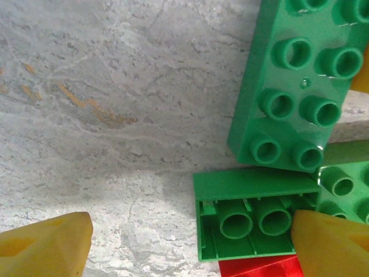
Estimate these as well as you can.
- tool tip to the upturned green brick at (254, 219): 2.8 cm
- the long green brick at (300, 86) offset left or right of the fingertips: Right 3.6 cm
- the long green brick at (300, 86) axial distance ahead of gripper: 0.5 cm
